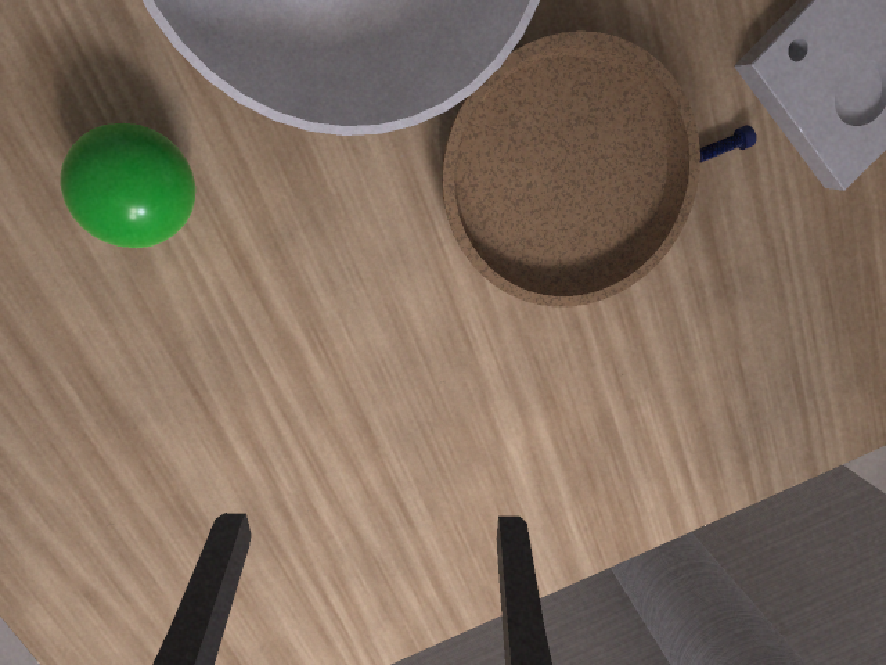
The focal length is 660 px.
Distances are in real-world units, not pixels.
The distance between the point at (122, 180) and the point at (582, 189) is 174 mm.
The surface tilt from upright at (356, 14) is 89 deg.
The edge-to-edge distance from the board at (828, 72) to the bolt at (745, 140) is 12 mm.
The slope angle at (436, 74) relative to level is 53 deg.
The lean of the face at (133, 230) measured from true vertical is 50 deg.
